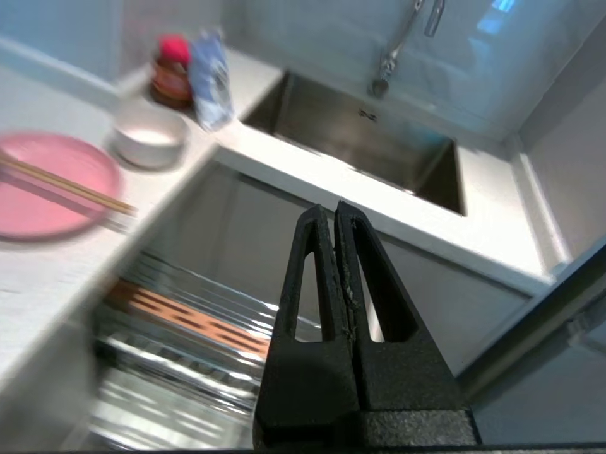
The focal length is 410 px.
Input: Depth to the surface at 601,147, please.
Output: About 76.2 cm
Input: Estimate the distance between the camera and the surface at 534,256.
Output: About 77.9 cm
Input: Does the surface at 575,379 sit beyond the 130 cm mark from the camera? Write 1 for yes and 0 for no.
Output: 0
